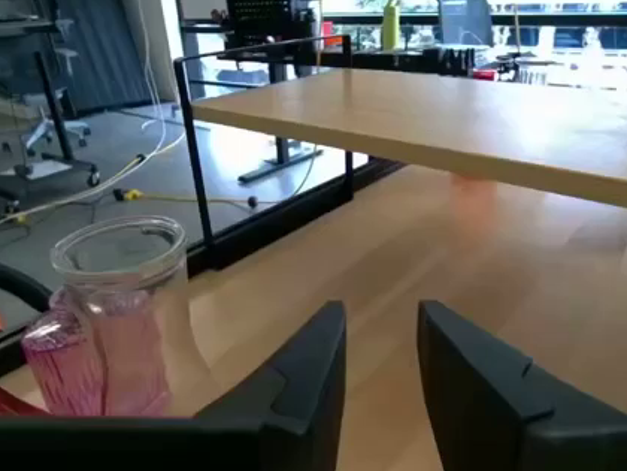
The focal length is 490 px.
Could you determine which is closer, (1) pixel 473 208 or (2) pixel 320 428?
(2) pixel 320 428

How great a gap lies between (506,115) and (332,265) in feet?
0.658

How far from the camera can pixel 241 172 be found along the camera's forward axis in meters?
3.181

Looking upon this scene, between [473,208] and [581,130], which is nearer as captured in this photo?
[581,130]

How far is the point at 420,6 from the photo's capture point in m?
3.020

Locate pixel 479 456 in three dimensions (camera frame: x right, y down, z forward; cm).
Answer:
(2.4, 3.2, 6.9)

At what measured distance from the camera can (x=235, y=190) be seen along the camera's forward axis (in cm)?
288.7

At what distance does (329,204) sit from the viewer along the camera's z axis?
54.8 centimetres

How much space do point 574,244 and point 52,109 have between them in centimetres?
346.7

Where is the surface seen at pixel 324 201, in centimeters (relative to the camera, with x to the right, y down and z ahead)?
(1.3, -3.8, 54.3)

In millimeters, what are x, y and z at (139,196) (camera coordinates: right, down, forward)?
(-1011, -226, 2862)

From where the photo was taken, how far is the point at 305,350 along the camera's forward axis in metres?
0.078

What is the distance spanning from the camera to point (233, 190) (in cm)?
288.8

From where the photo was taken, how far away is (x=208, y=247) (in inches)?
17.37

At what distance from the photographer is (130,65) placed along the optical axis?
4538mm

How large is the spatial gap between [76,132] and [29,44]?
3.442 feet

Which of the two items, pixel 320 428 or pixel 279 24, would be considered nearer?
pixel 320 428

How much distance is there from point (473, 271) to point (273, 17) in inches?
84.04

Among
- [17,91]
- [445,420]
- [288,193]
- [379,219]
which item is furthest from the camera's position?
[17,91]

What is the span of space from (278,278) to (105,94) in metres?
4.679

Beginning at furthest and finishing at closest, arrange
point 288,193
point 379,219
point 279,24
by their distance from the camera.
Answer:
point 288,193
point 279,24
point 379,219

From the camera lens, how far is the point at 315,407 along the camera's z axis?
0.200 ft

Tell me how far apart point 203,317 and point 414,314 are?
0.159 meters
